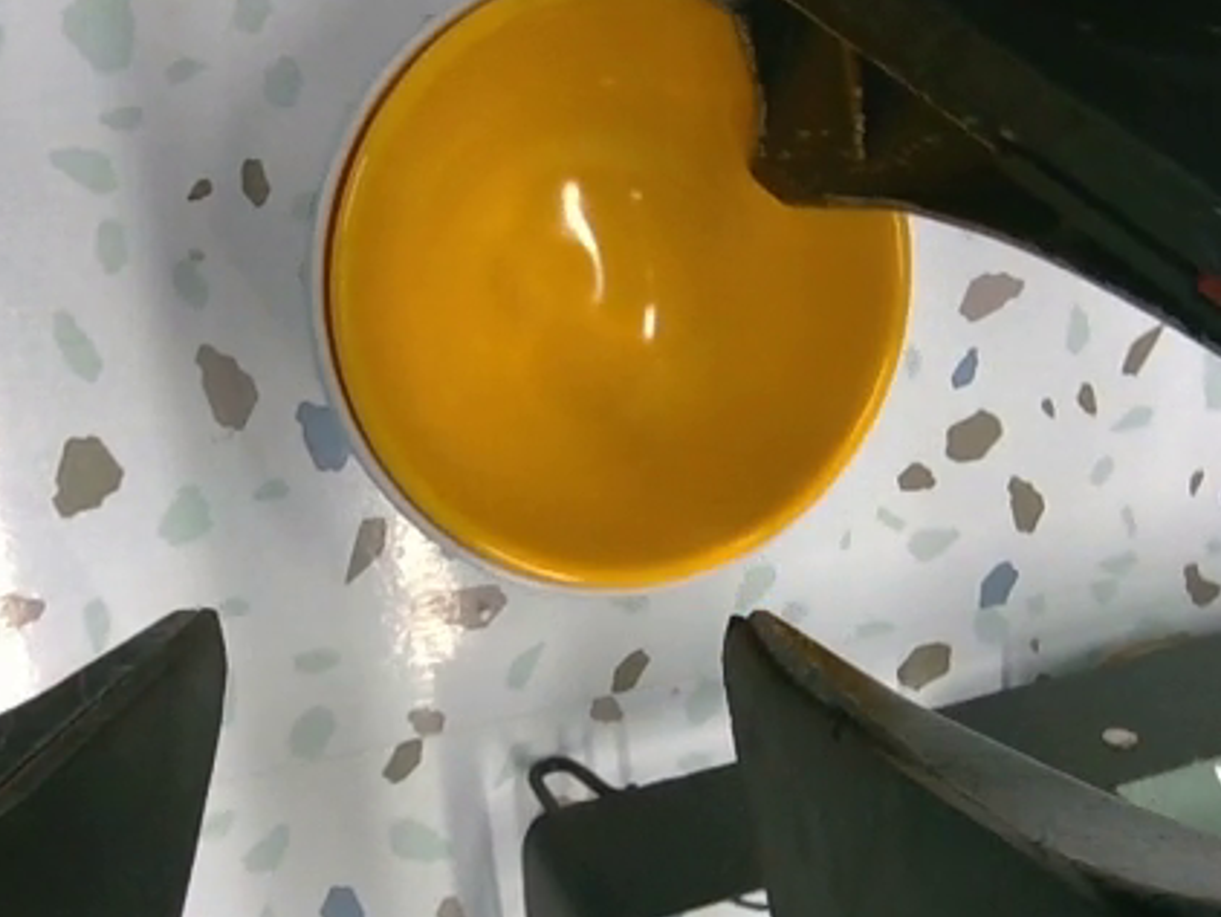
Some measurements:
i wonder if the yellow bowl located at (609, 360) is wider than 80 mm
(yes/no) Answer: Yes.
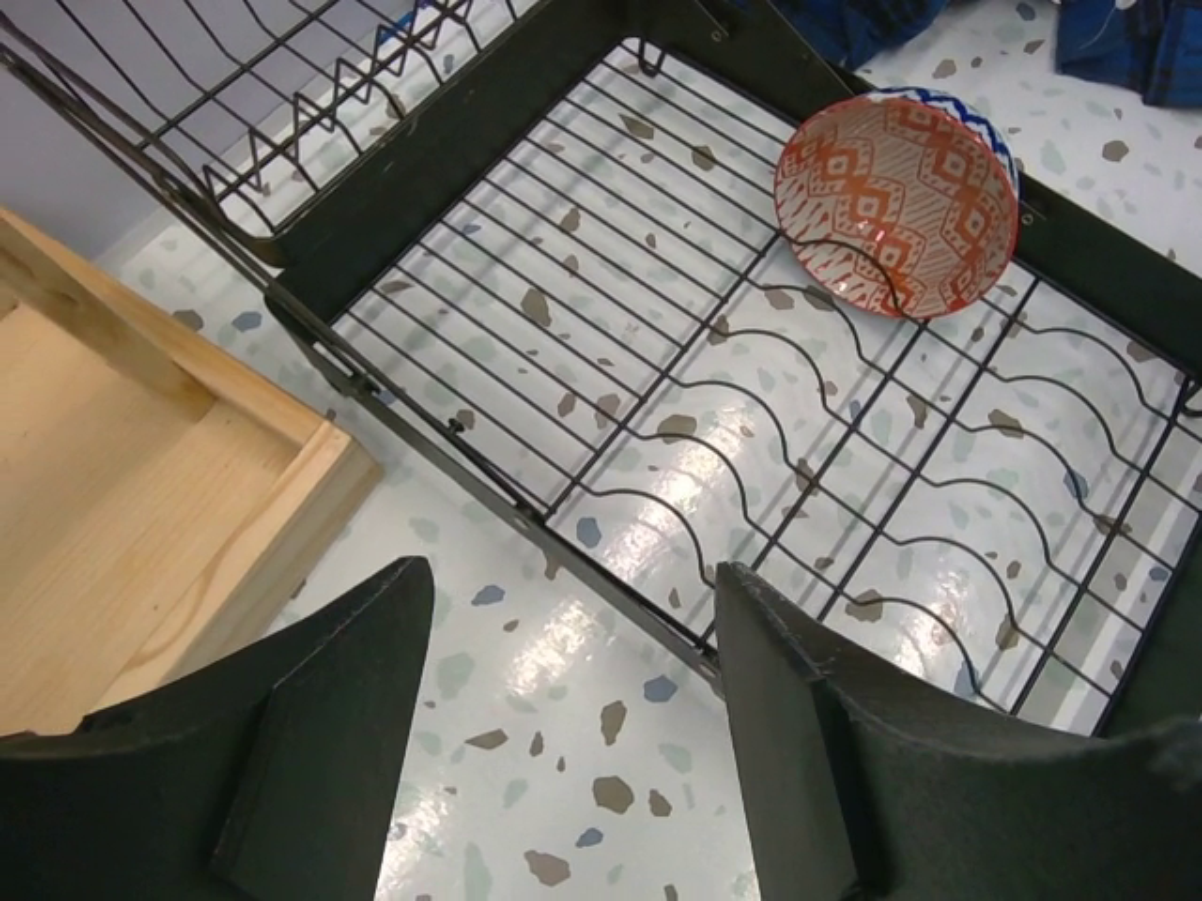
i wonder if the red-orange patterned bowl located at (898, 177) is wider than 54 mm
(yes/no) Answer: Yes.
